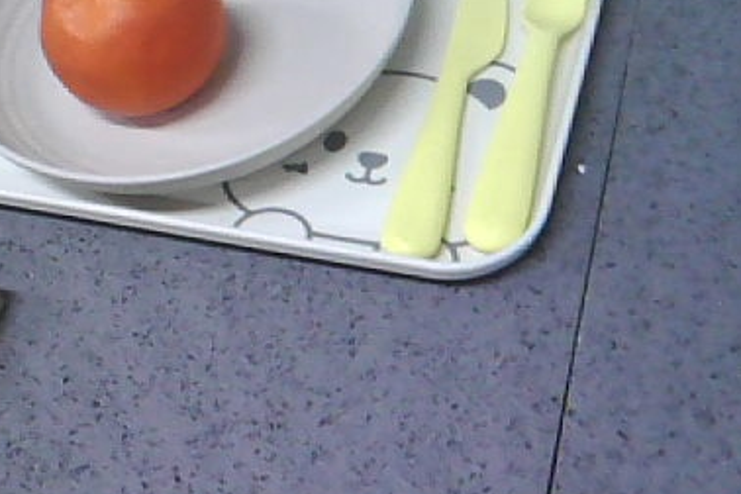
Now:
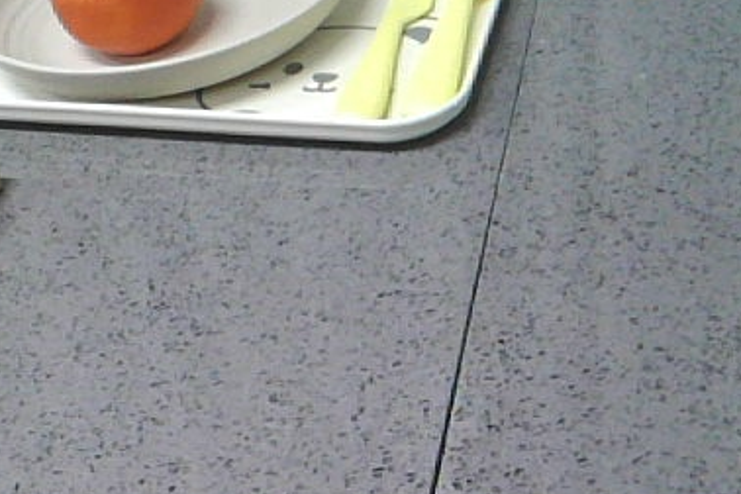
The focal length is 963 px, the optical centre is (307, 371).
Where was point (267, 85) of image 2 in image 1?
[304, 166]
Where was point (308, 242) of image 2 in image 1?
[353, 424]
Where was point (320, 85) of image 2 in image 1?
[367, 172]
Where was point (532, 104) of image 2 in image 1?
[619, 220]
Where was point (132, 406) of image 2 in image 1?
out of view
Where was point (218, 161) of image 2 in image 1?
[249, 283]
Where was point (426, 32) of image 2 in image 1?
[497, 91]
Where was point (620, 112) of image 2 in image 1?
[725, 243]
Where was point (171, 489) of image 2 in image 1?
out of view
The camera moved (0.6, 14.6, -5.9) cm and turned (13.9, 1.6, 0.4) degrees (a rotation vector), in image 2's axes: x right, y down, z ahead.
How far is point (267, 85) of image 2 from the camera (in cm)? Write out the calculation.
Same point in image 1: (304, 166)
Lens distortion: small
Corrected for the turn = (304, 166) rotated by (-13.9, -1.6, -0.4) degrees = (277, 403)
Shift in y = 403 - 85 = 318 px
Pixels from centre = 403 - 371 = 32 px
Depth = (focal length * move down - pixels from centre * move ahead) / shift = (963 * 14.6 - 32 * (-5.9)) / 318 = (14059.8 - (-188.8)) / 318 = 14248.6 / 318 = 44.8 cm
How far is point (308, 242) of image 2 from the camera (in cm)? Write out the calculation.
Same point in image 1: (353, 424)
Lens distortion: small
Corrected for the turn = (353, 424) rotated by (-13.9, -1.6, -0.4) degrees = (329, 666)
Shift in y = 666 - 242 = 424 px
Pixels from centre = 666 - 371 = 295 px
Depth = (focal length * move down - pixels from centre * move ahead) / shift = (963 * 14.6 - 295 * (-5.9)) / 424 = (14059.8 - (-1740.5)) / 424 = 15800.3 / 424 = 37.3 cm
